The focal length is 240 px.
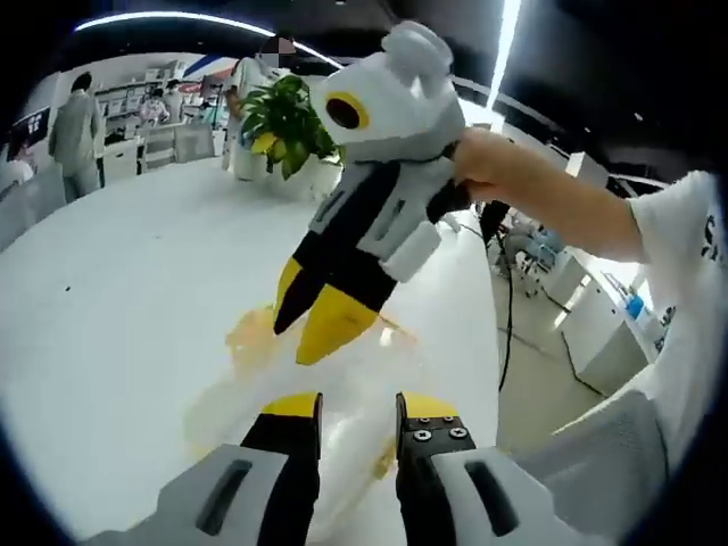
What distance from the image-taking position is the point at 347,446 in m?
0.17

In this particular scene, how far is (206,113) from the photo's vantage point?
2.92 metres

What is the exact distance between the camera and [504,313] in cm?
200.8

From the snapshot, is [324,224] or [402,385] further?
[402,385]

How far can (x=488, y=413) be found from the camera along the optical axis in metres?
0.22

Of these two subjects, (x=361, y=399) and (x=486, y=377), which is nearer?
(x=361, y=399)

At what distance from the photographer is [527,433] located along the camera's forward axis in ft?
3.33

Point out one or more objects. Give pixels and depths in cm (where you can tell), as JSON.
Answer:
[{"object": "leafy plant", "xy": [284, 120], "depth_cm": 43.8}, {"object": "white table", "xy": [102, 330]}]

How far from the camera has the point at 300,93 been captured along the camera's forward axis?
0.44 meters

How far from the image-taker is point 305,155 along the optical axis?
49.5cm

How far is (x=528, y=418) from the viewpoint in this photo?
3.668 ft

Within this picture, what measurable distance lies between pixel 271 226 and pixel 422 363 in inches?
14.30

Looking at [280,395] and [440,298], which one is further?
[440,298]

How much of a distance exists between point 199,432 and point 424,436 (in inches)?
7.10

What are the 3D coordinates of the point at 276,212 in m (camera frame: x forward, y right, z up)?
(0.504, -0.188, 0.156)

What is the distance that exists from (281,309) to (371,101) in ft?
0.42

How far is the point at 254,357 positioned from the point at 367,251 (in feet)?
0.57

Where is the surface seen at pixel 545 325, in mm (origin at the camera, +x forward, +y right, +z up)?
(2086, 2073, -497)
